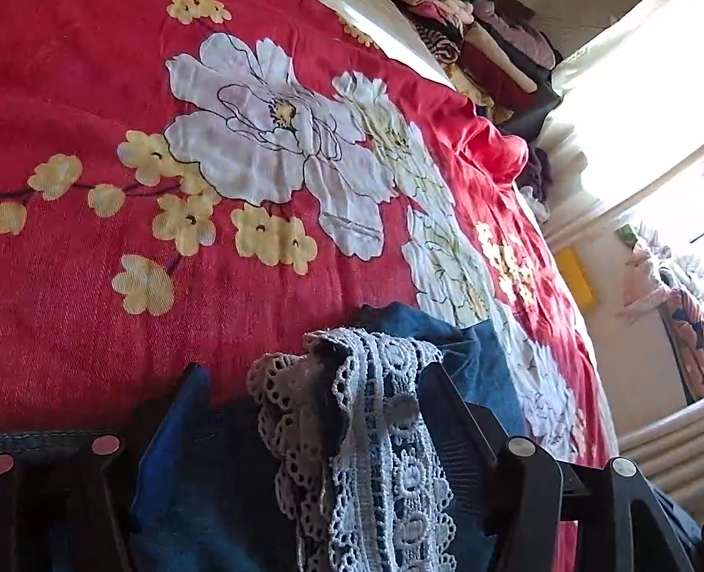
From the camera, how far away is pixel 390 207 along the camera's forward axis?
24.3 cm

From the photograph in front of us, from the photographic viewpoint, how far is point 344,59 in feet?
1.015

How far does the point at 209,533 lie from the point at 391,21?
1.211 m

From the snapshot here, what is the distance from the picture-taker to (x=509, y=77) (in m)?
1.551

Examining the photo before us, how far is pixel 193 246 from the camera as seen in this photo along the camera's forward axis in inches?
5.32

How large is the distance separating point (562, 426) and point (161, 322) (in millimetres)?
352

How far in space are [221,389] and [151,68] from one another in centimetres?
16.0

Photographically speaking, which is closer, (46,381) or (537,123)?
(46,381)

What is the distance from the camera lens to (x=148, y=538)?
74mm

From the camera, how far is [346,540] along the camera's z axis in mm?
89

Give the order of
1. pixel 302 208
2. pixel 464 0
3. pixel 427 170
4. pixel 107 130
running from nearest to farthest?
1. pixel 107 130
2. pixel 302 208
3. pixel 427 170
4. pixel 464 0

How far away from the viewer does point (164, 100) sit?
15.3 centimetres

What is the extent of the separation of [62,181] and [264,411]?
0.109m

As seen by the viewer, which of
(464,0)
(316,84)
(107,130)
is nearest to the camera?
(107,130)

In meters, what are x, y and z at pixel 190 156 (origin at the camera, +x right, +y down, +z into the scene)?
(-0.070, -0.058, 0.152)

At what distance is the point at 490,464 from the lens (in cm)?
7.4

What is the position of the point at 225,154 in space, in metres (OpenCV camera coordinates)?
(-0.059, -0.062, 0.166)

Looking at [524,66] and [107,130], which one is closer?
[107,130]

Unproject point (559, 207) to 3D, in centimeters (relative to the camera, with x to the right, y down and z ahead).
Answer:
(101.3, -36.7, 163.2)

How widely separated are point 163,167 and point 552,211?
187.4 cm

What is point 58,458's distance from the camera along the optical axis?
6.4 cm

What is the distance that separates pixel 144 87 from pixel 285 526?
0.192 metres

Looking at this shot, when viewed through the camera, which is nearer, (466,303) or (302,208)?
(302,208)
